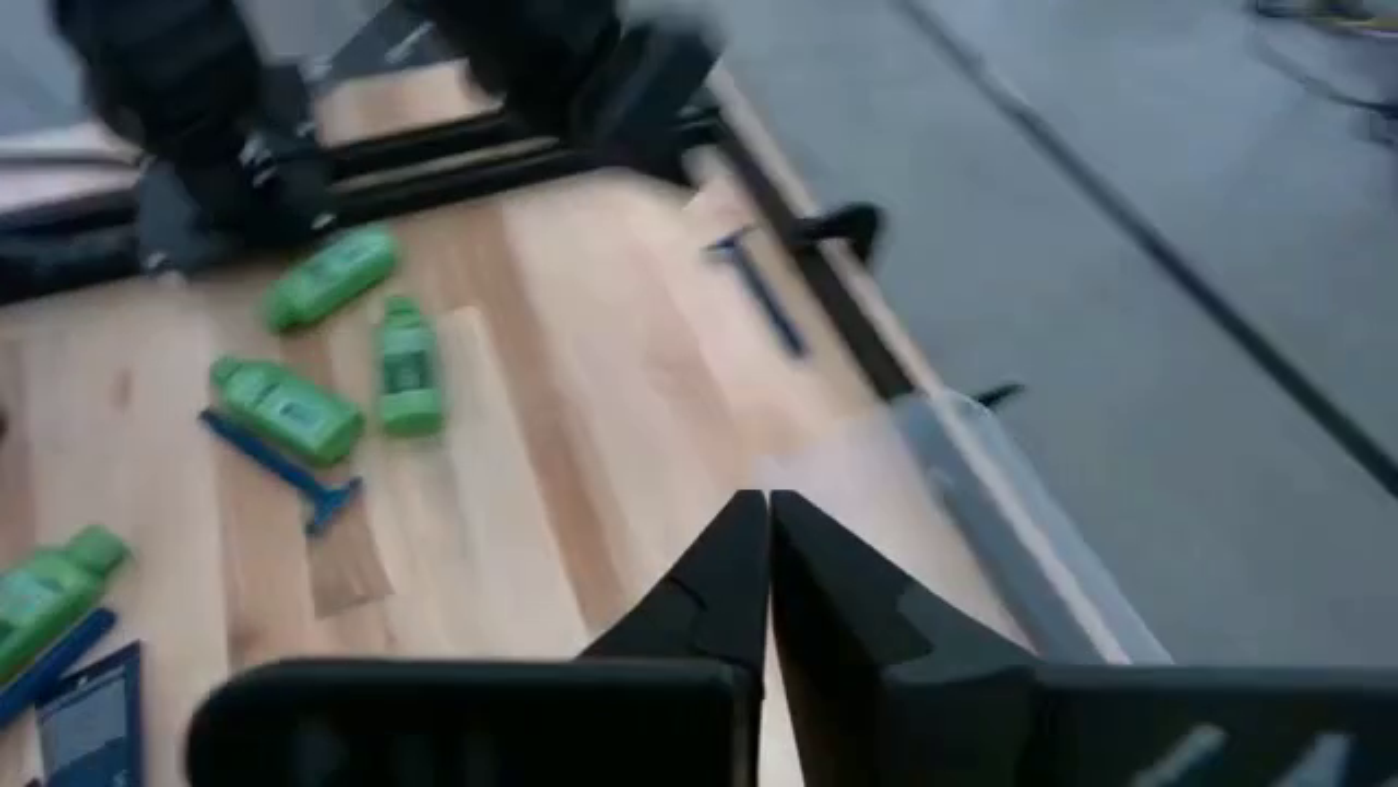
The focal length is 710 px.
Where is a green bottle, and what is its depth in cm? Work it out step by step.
Location: (274, 401)
Endpoints: (266, 436), (298, 379)
Size in pixels = √((298 − 266)² + (436 − 379)²) = 65 px
True size ≈ 3.8 cm
Depth = focal length × true size ÷ size in pixels = 710 × 3.8 ÷ 65 = 41.5 cm
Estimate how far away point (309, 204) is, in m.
0.505
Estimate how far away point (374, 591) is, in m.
0.390
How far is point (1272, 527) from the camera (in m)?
1.436
